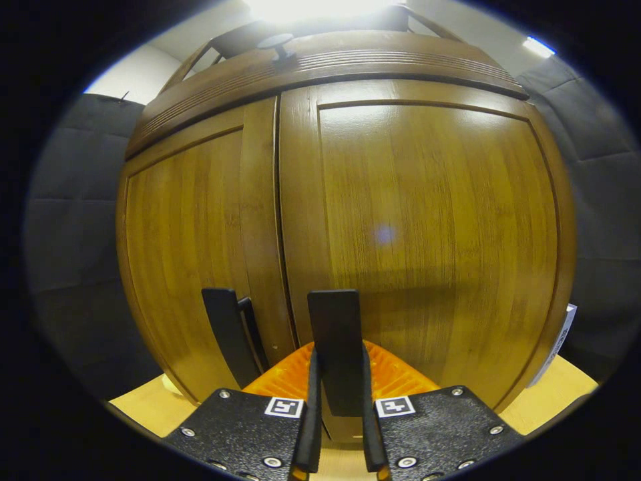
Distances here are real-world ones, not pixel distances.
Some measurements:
Going straight from the spot at column 422, row 120 to the spot at column 199, row 309 covers 296 millimeters.
Going straight from the spot at column 475, row 149 to the spot at column 363, row 287 covers 165 millimeters.
Going straight from the spot at column 342, row 254 to the spot at column 268, row 117 covers 157 millimeters.
By my estimate, the spot at column 360, row 181 is 152 millimeters from the camera.
Along the camera's viewing axis, the spot at column 342, row 254 is 158 millimeters out.
Between the spot at column 422, row 120 and the spot at column 268, row 117, the greater distance from the camera belongs to the spot at column 268, row 117.
The picture puts the spot at column 199, row 309 at a depth of 193 millimeters.
